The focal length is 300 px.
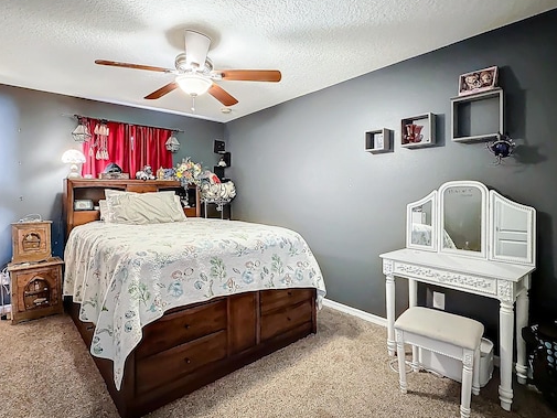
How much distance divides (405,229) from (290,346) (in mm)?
1471

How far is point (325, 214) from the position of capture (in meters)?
3.56

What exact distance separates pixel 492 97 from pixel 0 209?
479 cm

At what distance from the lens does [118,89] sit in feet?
10.7

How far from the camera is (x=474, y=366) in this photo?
6.57 ft

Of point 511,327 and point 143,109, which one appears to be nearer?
point 511,327

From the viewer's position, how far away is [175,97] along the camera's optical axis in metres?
3.66

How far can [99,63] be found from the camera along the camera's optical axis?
1883 mm

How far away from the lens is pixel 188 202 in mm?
4365

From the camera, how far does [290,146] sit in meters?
3.93

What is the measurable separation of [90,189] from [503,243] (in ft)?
13.8

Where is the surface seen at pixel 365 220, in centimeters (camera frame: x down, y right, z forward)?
(10, 89, 316)

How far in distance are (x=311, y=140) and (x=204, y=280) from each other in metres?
2.32

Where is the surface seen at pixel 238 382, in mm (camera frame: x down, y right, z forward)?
(1181, -282, 2083)

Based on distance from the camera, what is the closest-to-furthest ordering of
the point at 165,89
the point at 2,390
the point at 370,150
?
1. the point at 2,390
2. the point at 165,89
3. the point at 370,150

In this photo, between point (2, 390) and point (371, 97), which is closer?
point (2, 390)

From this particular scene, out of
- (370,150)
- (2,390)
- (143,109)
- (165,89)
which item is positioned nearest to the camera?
(2,390)

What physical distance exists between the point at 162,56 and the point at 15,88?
6.61 ft

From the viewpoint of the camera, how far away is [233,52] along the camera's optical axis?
248 cm

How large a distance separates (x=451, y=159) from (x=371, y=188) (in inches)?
30.0

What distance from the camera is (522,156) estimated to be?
2233 millimetres

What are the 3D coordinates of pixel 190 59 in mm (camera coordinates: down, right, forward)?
(-1143, -676, 2163)

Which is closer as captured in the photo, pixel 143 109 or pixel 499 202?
pixel 499 202
